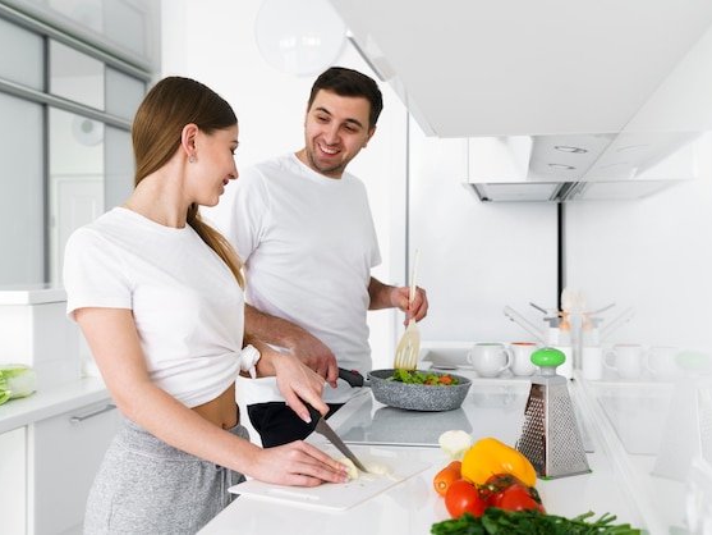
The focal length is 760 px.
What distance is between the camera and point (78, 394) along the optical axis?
2.47 meters

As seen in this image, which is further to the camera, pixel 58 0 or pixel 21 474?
pixel 58 0

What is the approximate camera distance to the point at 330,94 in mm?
2027

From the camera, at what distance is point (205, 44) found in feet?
13.2

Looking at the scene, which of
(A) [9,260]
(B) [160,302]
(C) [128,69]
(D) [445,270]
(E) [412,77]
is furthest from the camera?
(C) [128,69]

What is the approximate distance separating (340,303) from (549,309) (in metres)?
1.15

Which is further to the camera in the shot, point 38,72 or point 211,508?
point 38,72

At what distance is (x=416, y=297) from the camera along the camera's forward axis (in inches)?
83.1

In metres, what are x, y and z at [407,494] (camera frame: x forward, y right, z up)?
(1.13, 0.08, -0.34)

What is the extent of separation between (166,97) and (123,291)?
1.17ft

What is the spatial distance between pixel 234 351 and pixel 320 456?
1.18 feet

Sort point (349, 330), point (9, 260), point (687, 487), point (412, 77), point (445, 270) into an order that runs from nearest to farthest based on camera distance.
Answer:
point (687, 487) < point (412, 77) < point (349, 330) < point (445, 270) < point (9, 260)

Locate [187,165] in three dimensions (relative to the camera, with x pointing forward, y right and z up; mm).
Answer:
(1372, -301, 182)

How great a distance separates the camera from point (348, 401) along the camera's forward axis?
1.86m

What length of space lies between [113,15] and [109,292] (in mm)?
4016

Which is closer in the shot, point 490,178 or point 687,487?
point 687,487

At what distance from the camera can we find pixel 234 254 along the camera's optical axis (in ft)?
5.07

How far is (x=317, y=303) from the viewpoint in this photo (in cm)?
204

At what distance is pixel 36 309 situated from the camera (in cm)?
247

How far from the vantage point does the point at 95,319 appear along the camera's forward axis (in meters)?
1.21

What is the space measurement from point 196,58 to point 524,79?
3.24 meters

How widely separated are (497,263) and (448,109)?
6.46 ft

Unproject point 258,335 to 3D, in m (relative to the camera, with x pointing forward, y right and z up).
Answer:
(1.88, -0.24, -0.17)
